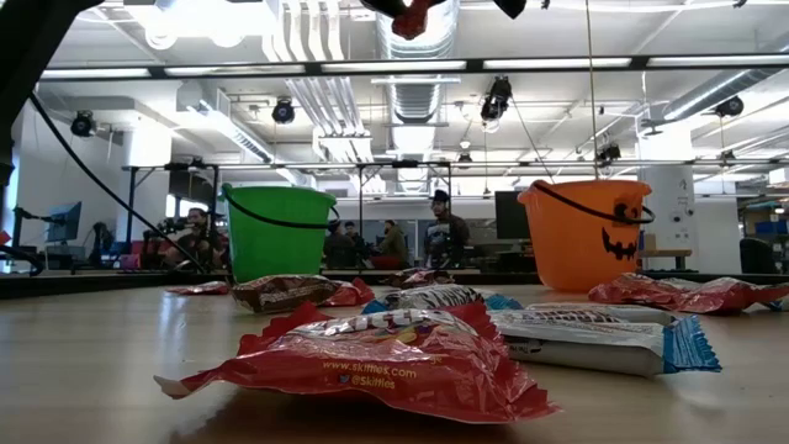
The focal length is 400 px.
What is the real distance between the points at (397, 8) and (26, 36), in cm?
38.8
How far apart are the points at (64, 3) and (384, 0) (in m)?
0.34
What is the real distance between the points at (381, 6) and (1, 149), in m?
0.43
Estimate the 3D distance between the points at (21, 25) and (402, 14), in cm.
39.6
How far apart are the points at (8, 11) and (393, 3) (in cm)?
39.6
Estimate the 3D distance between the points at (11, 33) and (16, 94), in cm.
5.7
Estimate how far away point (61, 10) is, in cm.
41.7
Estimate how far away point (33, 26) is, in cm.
39.6
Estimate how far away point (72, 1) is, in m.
0.42
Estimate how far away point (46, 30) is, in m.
0.41
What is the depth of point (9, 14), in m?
0.39
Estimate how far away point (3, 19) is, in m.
0.39
